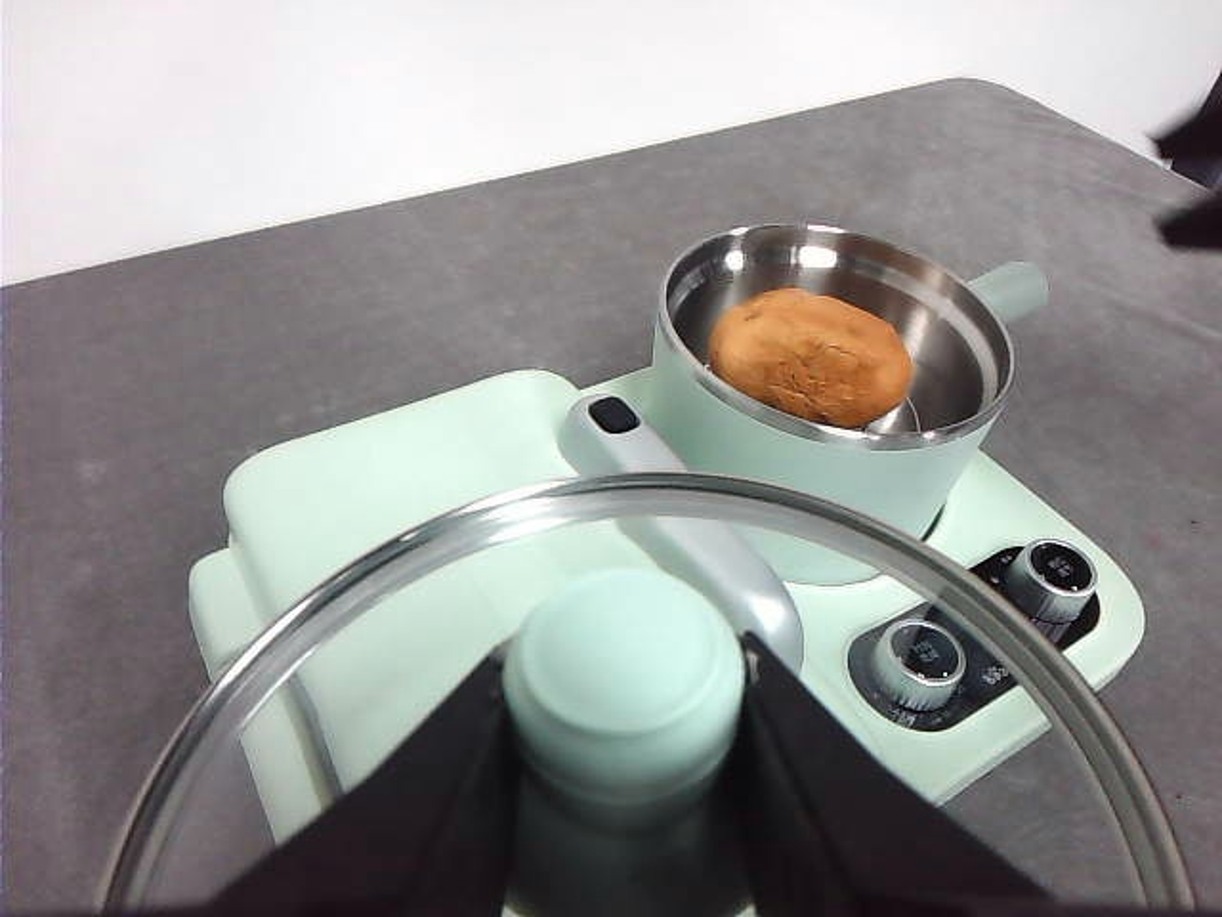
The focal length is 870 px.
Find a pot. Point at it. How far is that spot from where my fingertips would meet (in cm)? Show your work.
Where the fingertips would meet: at (632, 668), depth ≈ 12.3 cm
Pot: at (783, 449), depth ≈ 34.4 cm
Ahead = object depth − fingertip depth = 34.4 − 12.3 = 22.1 cm
Right of the fingertips ≈ 6.2 cm
Down from the fingertips ≈ -3.4 cm
Straight-line distance = √(ahead² + right² + down²) = √(22.1² + 6.2² + (-3.4)²) = 23.2 cm
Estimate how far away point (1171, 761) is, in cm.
40.6
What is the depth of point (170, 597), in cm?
41.7
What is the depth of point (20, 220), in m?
0.556
